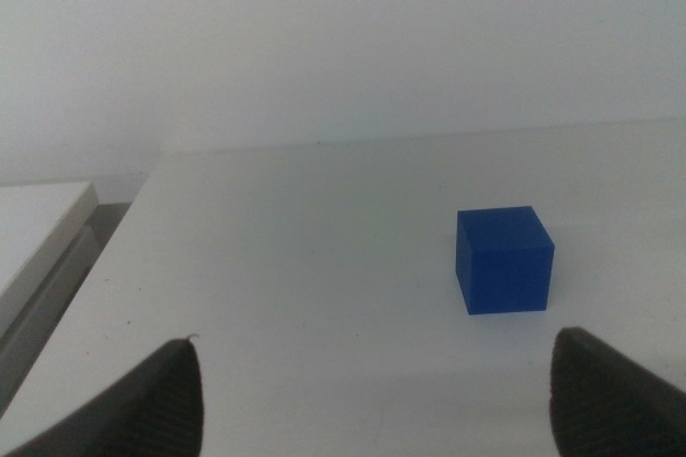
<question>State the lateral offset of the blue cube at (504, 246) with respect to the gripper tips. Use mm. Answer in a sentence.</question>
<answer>Lining my fingers up with the blue cube at (504, 246) takes a sideways move of 86 millimetres to the right.</answer>
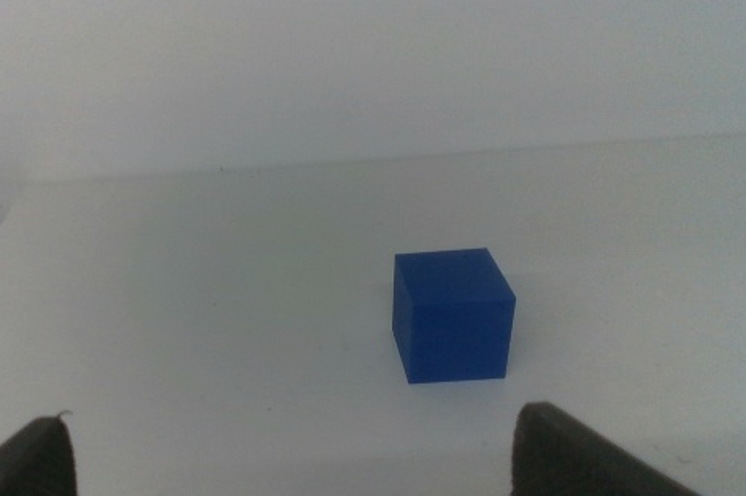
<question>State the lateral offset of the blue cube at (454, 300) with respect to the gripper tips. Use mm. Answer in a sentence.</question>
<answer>Lining my fingers up with the blue cube at (454, 300) takes a sideways move of 86 millimetres to the right.</answer>
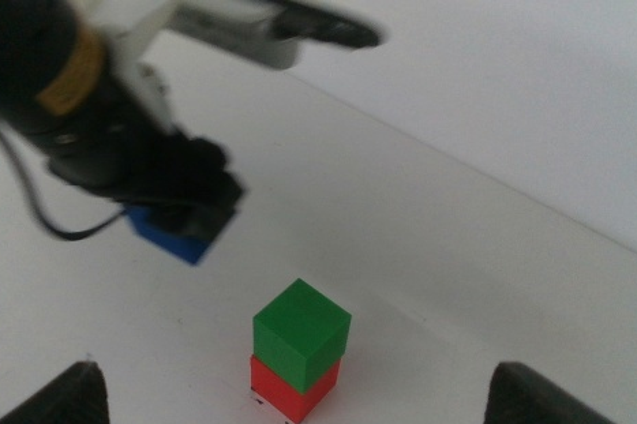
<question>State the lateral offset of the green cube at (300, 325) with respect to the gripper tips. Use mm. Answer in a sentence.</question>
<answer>Lining my fingers up with the green cube at (300, 325) takes a sideways move of 18 millimetres to the right.</answer>
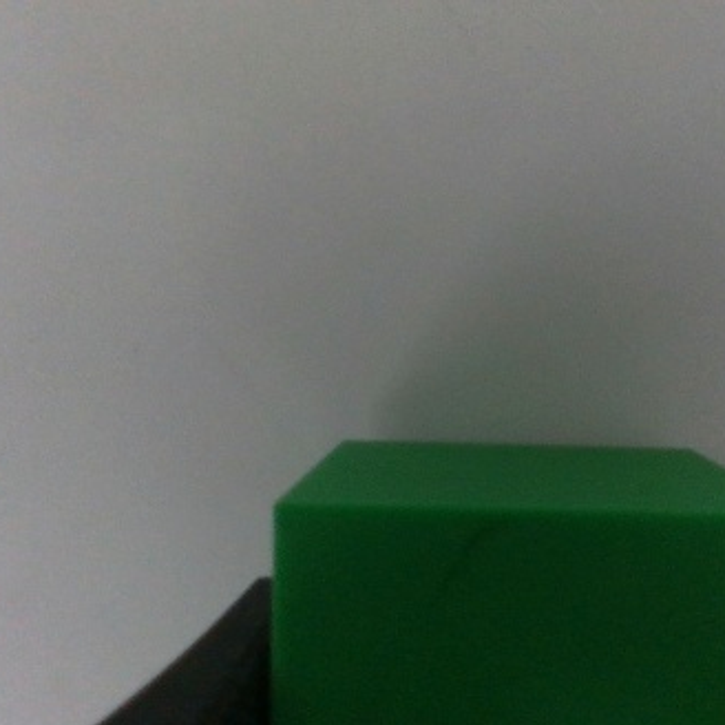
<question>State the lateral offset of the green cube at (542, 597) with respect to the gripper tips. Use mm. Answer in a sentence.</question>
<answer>Lining my fingers up with the green cube at (542, 597) takes a sideways move of 1 millimetre to the right.</answer>
